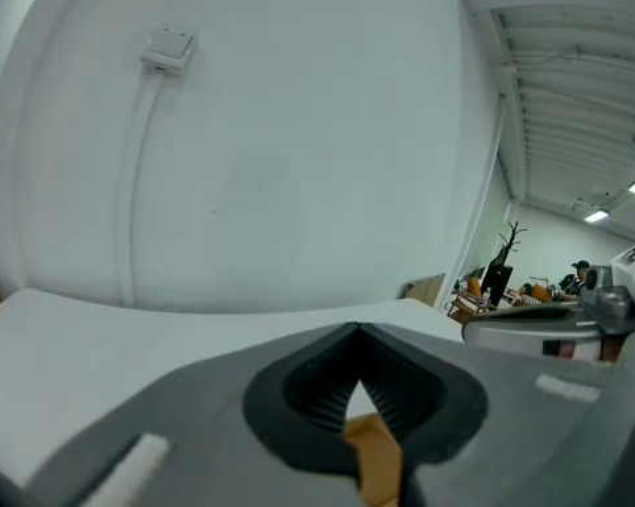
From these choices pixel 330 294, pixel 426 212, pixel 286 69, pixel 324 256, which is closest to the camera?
pixel 286 69

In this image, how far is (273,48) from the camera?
11.53 inches

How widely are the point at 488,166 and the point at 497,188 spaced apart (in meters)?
1.560

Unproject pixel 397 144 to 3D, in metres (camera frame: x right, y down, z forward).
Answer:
(0.264, -0.372, 0.573)

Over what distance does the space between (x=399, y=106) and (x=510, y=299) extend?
4544mm

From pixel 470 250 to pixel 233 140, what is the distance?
279.7 cm

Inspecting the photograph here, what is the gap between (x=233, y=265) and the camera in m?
0.470

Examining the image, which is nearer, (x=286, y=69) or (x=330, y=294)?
(x=286, y=69)

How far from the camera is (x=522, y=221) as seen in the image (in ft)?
9.609

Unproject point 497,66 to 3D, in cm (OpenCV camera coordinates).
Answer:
(123.0, -131.8, 66.6)

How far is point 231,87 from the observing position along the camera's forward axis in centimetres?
30.6

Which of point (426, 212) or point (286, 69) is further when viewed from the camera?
point (426, 212)

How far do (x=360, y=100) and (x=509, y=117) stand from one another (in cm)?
204.7

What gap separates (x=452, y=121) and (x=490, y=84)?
0.816 metres

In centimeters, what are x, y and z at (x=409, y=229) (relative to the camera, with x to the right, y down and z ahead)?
(40.1, -9.9, 80.6)

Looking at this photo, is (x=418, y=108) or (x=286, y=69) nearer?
(x=286, y=69)

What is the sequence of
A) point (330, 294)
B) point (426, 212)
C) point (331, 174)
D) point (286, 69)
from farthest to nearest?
point (426, 212)
point (330, 294)
point (331, 174)
point (286, 69)

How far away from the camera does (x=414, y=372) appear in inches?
2.45

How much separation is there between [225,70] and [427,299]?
4.789 ft

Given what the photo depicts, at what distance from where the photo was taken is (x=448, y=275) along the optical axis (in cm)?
139.6

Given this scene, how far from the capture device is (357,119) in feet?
1.524

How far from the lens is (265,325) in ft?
1.428

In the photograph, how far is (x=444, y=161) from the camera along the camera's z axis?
2.517 feet
